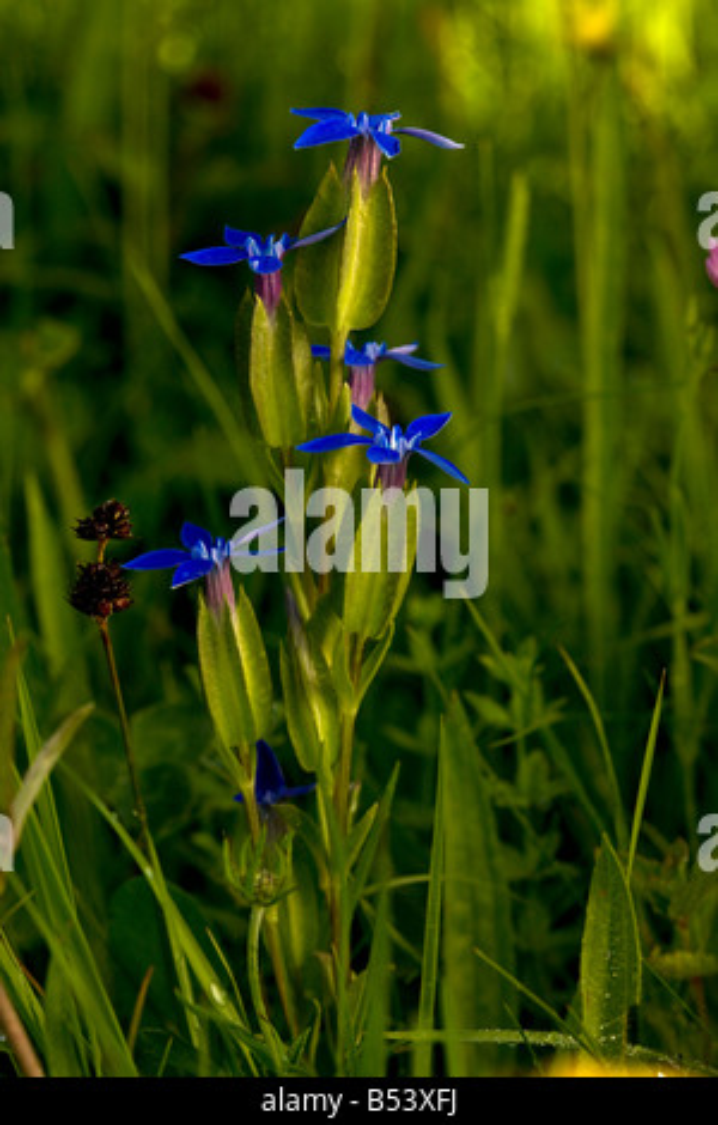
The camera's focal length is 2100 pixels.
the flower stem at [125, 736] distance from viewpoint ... 22.7 centimeters
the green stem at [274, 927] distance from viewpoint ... 24.0 centimeters
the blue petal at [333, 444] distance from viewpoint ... 21.9 centimeters
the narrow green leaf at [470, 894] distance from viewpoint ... 24.5 centimeters
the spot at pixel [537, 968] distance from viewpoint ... 26.0 centimeters
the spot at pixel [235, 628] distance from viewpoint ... 22.9 centimeters
